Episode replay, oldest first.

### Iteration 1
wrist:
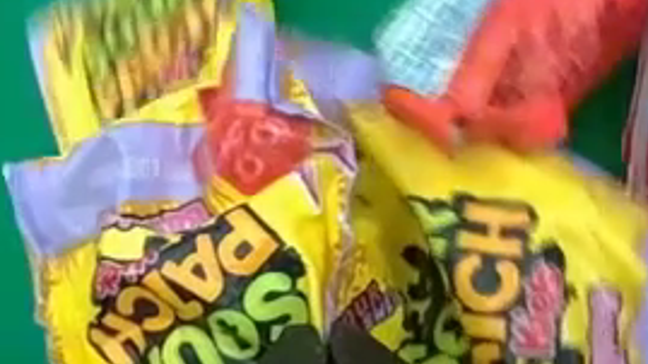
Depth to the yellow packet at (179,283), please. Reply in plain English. As far as I can tell, the yellow packet at (179,283) is 11.6 centimeters from the camera.
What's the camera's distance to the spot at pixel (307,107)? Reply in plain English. The scene depth at the spot at pixel (307,107) is 12.7 centimeters.
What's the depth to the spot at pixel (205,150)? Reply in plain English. Along the camera's viewing axis, the spot at pixel (205,150) is 12.6 centimeters out.

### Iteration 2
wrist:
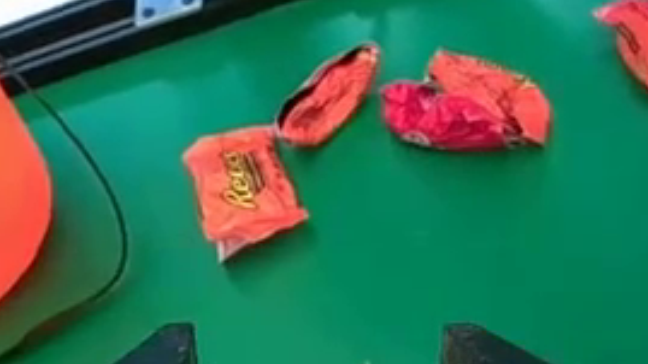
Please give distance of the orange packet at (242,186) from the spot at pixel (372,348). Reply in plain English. The segment joining the orange packet at (242,186) and the spot at pixel (372,348) has a length of 11.5 centimeters.
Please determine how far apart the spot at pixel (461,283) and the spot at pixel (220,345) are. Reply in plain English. The spot at pixel (461,283) and the spot at pixel (220,345) are 11.5 centimeters apart.
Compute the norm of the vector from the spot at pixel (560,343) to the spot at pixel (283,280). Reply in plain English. The 3D distance between the spot at pixel (560,343) and the spot at pixel (283,280) comes to 12.9 centimeters.

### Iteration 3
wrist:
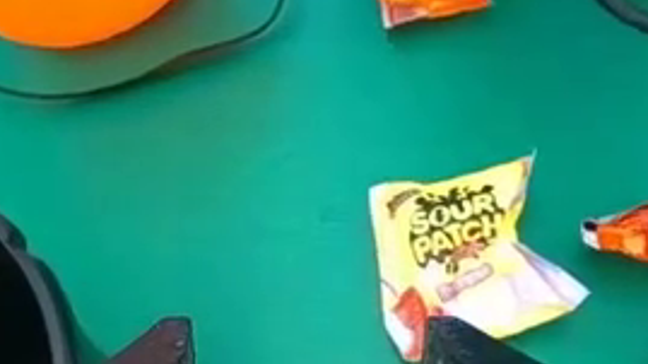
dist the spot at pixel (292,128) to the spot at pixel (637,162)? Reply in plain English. The spot at pixel (292,128) and the spot at pixel (637,162) are 15.0 centimeters apart.
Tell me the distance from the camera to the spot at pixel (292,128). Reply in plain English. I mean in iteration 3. Seen from the camera, the spot at pixel (292,128) lies at a depth of 37.8 centimeters.
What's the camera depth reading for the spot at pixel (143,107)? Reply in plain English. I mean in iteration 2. The distance from the camera to the spot at pixel (143,107) is 50.4 centimeters.
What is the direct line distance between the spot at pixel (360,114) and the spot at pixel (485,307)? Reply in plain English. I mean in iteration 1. The spot at pixel (360,114) and the spot at pixel (485,307) sit about 4.0 centimeters from each other.
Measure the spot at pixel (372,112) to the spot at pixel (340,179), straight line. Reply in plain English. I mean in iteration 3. Between the spot at pixel (372,112) and the spot at pixel (340,179), the distance is 3.9 centimeters.
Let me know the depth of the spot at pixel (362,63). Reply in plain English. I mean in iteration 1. The spot at pixel (362,63) appears at a camera distance of 15.2 centimeters.
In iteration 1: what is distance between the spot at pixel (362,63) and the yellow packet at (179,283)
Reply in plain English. The estimated distance from the yellow packet at (179,283) to the spot at pixel (362,63) is 5.9 centimeters.
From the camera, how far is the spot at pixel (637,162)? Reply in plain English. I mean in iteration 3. The estimated depth of the spot at pixel (637,162) from the camera is 34.5 centimeters.
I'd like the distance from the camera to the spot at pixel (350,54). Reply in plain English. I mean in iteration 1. From where the picture was taken, the spot at pixel (350,54) is about 15.3 centimeters away.
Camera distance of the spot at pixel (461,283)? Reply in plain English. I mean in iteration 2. The camera sees the spot at pixel (461,283) at a depth of 35.9 centimeters.
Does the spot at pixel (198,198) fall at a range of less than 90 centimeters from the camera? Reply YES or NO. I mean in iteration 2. YES
